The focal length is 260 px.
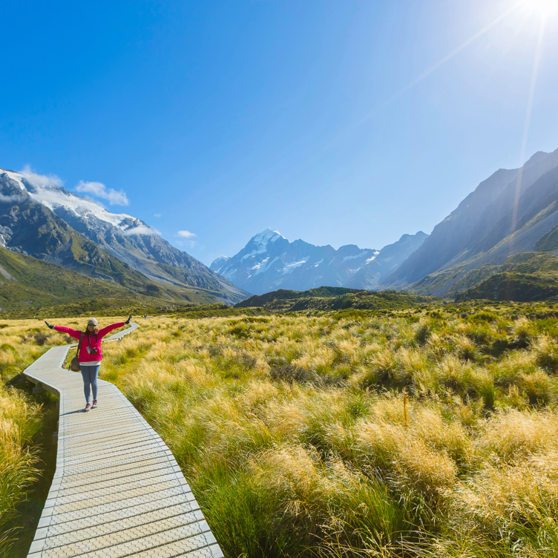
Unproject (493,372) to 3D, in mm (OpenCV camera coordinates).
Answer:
(5850, 2556, 6992)

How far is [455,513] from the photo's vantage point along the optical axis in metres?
2.69

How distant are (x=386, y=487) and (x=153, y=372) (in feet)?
28.7

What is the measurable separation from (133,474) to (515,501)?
5111 millimetres

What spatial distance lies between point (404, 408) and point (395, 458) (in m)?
1.53

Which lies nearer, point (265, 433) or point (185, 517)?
point (185, 517)

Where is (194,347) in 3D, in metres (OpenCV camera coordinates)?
(-4.67, 3.81, 14.24)

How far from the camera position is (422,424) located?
13.4 feet

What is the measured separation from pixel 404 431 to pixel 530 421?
1747 millimetres

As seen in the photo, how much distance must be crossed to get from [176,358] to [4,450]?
24.9 ft

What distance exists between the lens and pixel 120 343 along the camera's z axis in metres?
16.1

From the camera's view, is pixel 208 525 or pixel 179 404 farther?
pixel 179 404

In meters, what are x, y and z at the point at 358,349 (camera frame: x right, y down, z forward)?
(3.18, 2.82, 10.34)

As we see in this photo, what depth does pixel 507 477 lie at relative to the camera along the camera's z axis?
2.68 m

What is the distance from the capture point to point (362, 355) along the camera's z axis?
31.4 feet

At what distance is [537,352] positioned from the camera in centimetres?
734

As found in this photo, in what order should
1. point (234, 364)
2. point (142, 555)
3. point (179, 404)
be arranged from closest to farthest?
point (142, 555) < point (179, 404) < point (234, 364)

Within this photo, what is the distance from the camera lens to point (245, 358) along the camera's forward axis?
11.3 metres

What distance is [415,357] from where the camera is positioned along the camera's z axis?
796cm

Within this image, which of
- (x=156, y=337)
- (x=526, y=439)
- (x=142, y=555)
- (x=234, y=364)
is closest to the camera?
(x=142, y=555)

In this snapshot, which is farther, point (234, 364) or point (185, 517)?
point (234, 364)

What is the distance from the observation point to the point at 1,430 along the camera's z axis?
511cm

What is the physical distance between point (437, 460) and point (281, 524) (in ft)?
6.74
